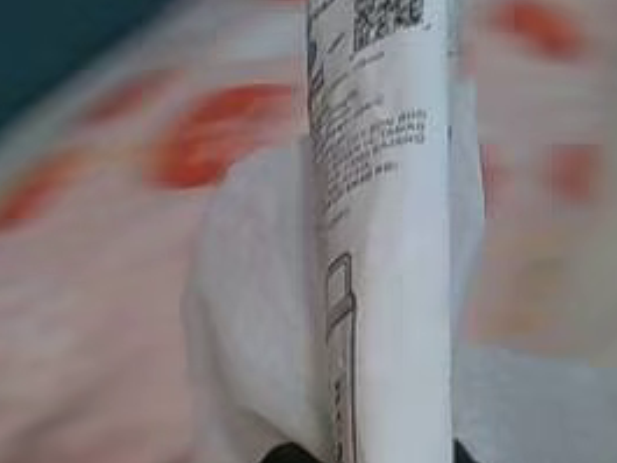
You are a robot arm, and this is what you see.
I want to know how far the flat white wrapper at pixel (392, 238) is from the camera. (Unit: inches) About 3.5 in
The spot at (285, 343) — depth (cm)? About 10.6 cm
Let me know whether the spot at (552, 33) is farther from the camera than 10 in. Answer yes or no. Yes
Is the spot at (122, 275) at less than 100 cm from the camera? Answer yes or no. Yes
